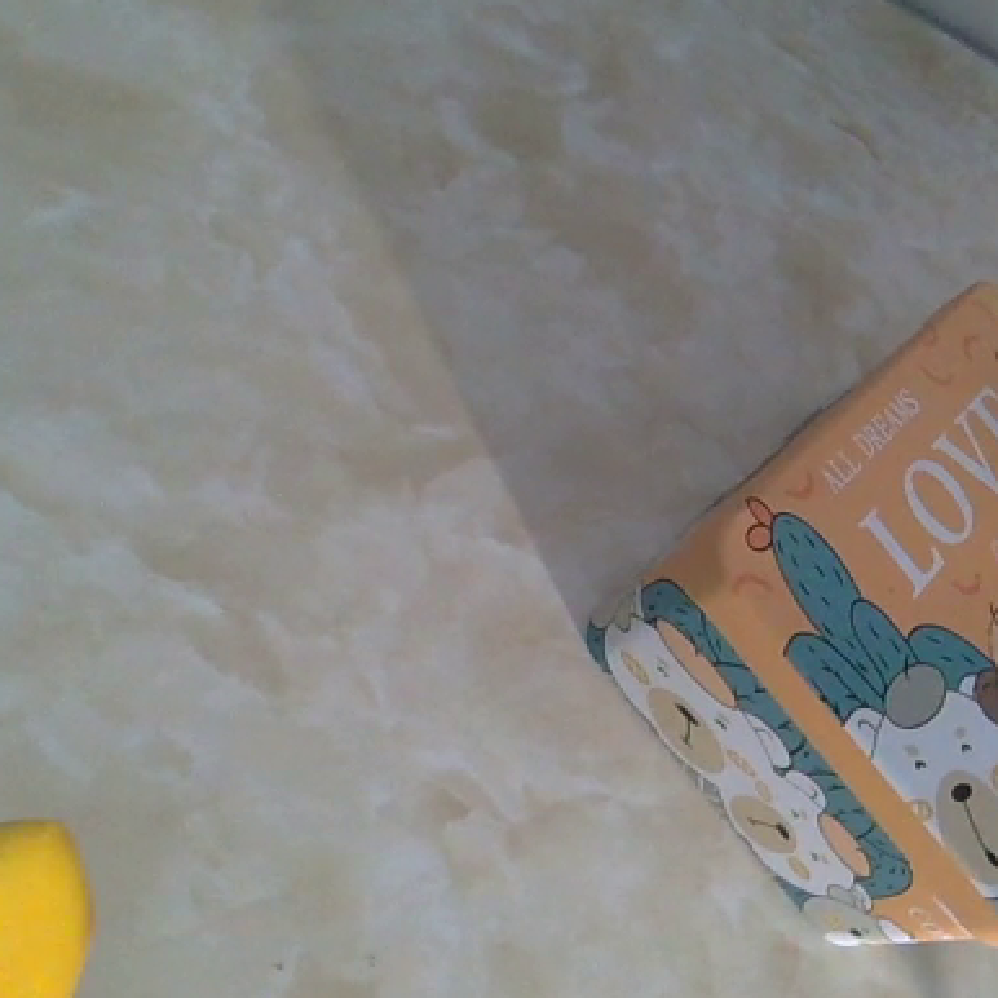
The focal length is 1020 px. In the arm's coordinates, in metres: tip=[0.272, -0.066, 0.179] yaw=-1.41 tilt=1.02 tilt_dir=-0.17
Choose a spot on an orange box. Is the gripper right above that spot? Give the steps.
Orange box: at (908, 655)
Going straight down, the gripper lands at: (238, 968)
Offset right in the image ≈ 0.136 m
Offset up in the image ≈ 0.073 m
Image right, in the arm's axes = (cos(yaw), sin(yaw)) = (cos(-1.41), sin(-1.41)) = (0.160, -0.987)
Image up, in the arm's axes = (-sin(yaw), cos(yaw)) = (0.987, 0.160)
Move = offset right * image right + offset up * image up = 0.136 * (0.160, -0.987) + 0.073 * (0.987, 0.160) = (0.094, -0.123) m
Goal = tip + move = (0.272, -0.066) + (0.094, -0.123) = (0.366, -0.189) m
Distance to move = sqrt(0.094^2 + (-0.123)^2) = 0.155 m
Lined up (within 0.02 m)? 0.155 >= 0.02, so no
